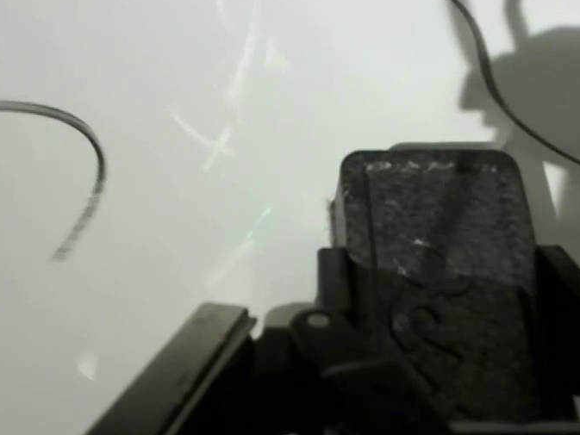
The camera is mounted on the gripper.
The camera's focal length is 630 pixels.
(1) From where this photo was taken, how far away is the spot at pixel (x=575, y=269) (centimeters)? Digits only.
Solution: 14.6
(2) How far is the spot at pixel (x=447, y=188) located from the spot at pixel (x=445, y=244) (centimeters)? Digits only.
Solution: 1.8
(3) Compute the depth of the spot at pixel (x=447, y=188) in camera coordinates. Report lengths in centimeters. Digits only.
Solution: 16.7
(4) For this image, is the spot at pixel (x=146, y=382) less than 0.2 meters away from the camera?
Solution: Yes.
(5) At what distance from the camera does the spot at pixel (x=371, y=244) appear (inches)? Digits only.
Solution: 6.2
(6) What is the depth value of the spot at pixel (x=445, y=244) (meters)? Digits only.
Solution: 0.157
